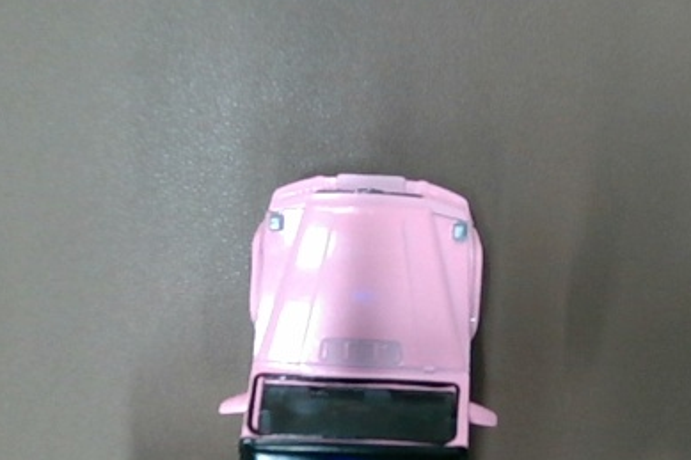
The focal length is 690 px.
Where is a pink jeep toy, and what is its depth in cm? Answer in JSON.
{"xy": [365, 299], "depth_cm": 14.5}
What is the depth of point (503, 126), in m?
0.17
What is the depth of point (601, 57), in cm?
16.8
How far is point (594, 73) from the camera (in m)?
0.17
